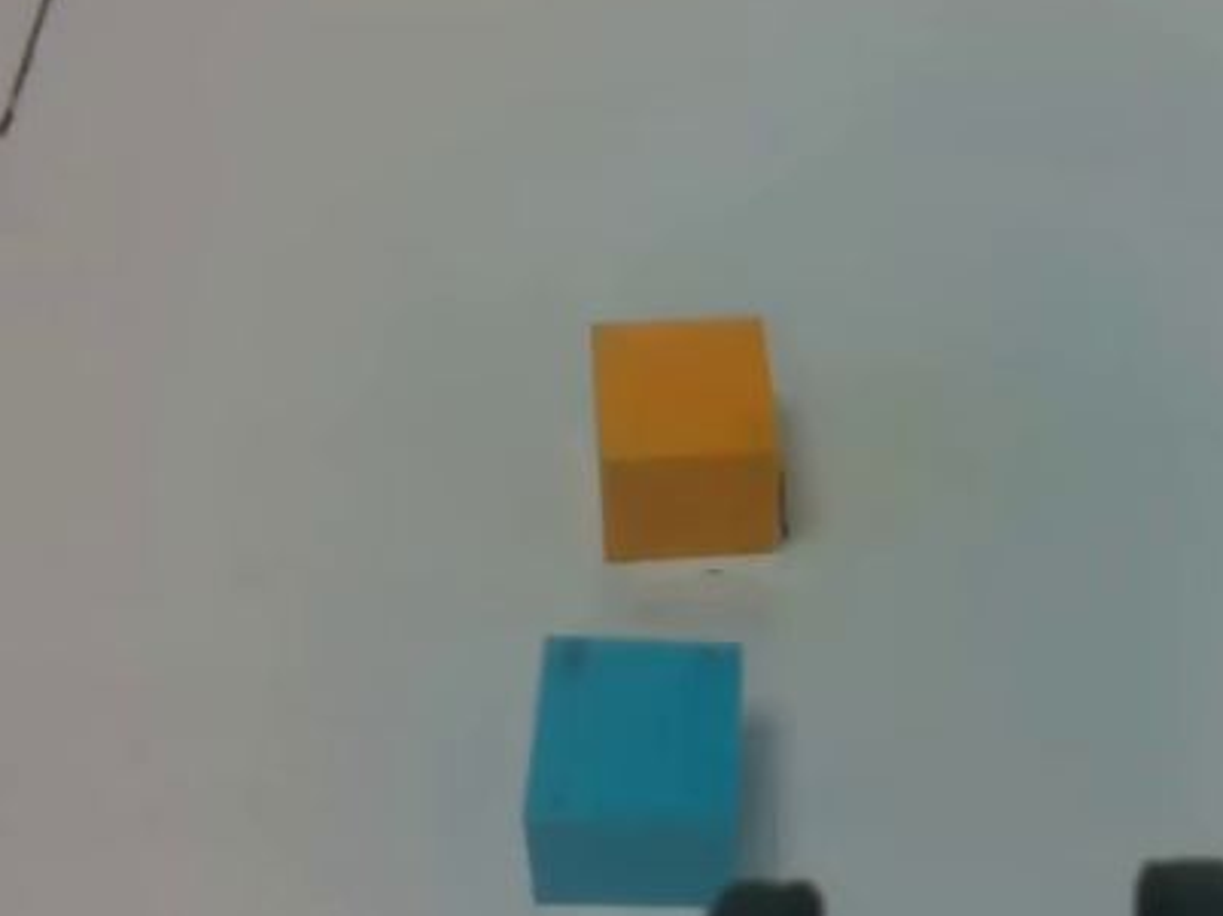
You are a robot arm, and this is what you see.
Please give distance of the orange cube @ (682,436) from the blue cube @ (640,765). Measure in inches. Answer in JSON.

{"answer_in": 3.2}

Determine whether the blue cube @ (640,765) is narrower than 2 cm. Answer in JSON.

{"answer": false}

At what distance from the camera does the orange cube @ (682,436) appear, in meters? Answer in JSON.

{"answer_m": 0.404}

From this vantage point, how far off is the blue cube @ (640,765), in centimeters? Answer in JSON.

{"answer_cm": 35.8}

